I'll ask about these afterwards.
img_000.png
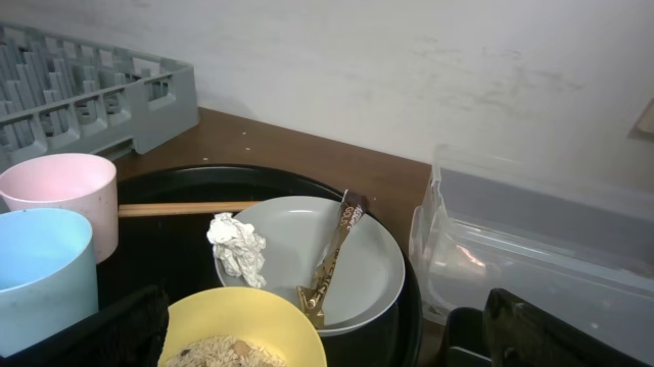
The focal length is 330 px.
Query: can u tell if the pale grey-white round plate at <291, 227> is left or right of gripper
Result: I'm going with left.
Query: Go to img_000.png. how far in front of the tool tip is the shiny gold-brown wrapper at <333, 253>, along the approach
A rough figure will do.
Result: The shiny gold-brown wrapper at <333, 253>: 195 millimetres.
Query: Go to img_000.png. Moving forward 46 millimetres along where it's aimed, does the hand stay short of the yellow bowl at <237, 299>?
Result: yes
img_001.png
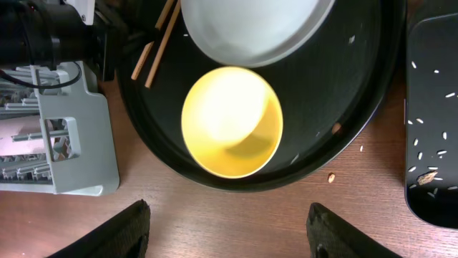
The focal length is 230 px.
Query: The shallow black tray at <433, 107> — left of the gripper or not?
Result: no
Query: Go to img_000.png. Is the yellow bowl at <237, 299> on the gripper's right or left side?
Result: Should be left.
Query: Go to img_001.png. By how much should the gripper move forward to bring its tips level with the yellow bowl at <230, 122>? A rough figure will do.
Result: I'd say 190 millimetres.
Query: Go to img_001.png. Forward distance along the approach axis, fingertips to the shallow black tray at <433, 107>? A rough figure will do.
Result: 128 millimetres or so.
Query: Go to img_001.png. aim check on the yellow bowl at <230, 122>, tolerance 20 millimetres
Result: no
